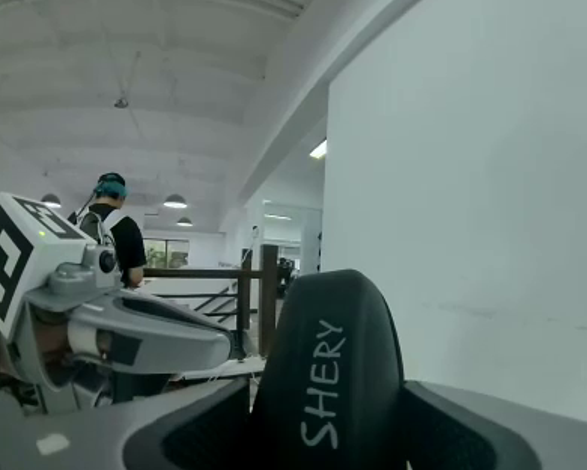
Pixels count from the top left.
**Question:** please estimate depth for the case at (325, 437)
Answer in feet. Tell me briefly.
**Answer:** The depth of the case at (325, 437) is 0.2 feet.

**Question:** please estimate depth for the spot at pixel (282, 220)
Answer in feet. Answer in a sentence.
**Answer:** The photo places the spot at pixel (282, 220) at a depth of 15.4 feet.

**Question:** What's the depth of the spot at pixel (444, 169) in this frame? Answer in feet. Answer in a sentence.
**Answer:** The distance from the camera to the spot at pixel (444, 169) is 1.6 feet.

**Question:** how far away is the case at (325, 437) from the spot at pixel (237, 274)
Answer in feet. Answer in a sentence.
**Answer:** The distance separating the spot at pixel (237, 274) and the case at (325, 437) is roughly 6.7 feet.

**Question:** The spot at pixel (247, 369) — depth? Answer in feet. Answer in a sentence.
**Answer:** From the viewpoint of this photo, the spot at pixel (247, 369) is 5.9 feet away.

